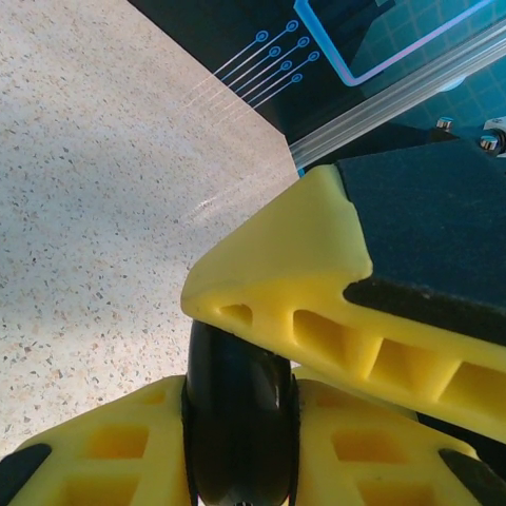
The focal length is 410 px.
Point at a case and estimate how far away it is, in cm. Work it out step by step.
Position in the image: (239, 423)
Edges: (182, 413), (297, 413)
Size in pixels = 297 - 182 = 115 px
Physical size ~ 2.0 cm
Depth = focal length * physical size / size in pixels = 410 * 2.0 / 115 = 7.1 cm
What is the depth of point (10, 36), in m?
0.281
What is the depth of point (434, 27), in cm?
62.2
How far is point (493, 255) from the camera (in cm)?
5.8
